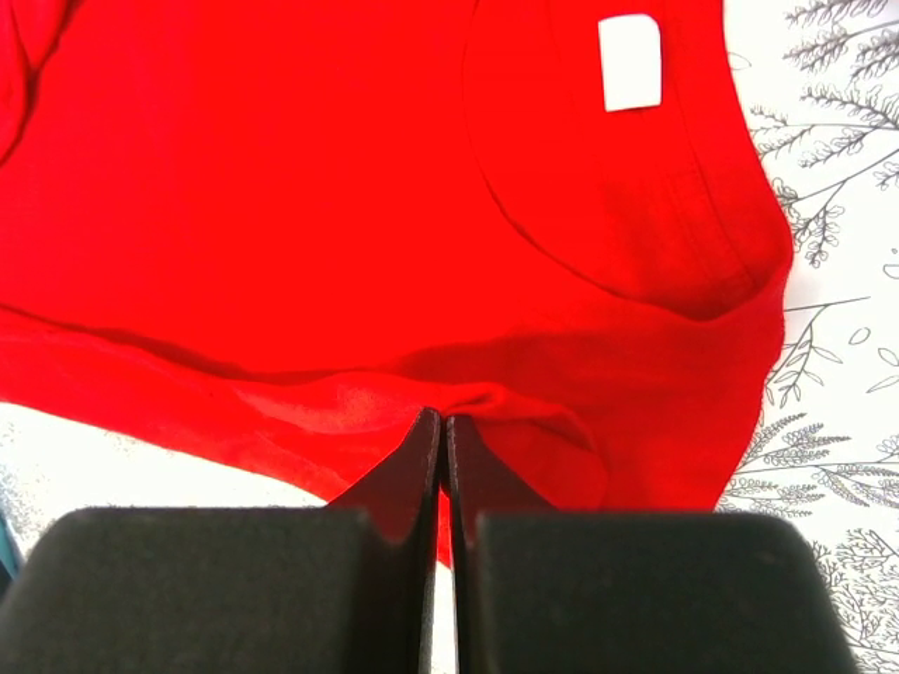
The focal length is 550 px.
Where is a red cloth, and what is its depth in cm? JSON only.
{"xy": [298, 223], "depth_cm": 25.4}
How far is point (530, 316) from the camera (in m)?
0.212
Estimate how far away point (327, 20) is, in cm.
21.8
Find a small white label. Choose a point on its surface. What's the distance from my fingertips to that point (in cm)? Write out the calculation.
Where the fingertips would meet: at (444, 414), depth ≈ 14.9 cm
Small white label: at (628, 38), depth ≈ 16.3 cm
Ahead = object depth − fingertip depth = 16.3 − 14.9 = 1.4 cm
Right of the fingertips ≈ 5.5 cm
Down from the fingertips ≈ -11.0 cm
Straight-line distance = √(ahead² + right² + down²) = √(1.4² + 5.5² + (-11.0)²) = 12.4 cm
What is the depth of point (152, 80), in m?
0.276
